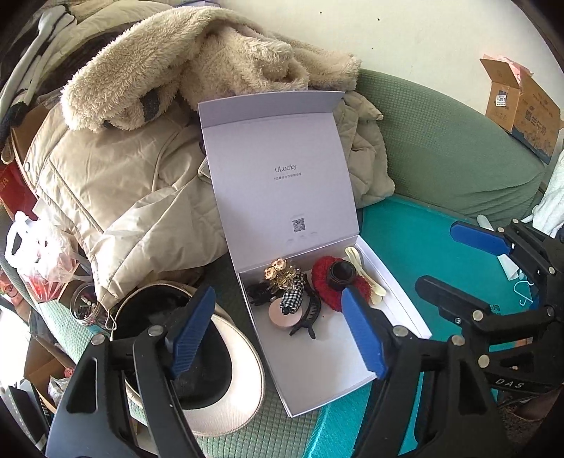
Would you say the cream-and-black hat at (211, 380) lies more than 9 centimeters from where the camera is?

yes

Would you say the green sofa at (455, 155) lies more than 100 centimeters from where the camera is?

no

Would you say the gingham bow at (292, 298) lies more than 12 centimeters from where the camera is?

yes

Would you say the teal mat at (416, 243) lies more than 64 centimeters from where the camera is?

no

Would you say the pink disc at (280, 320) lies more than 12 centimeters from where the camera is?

yes

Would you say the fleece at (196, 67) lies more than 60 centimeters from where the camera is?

no

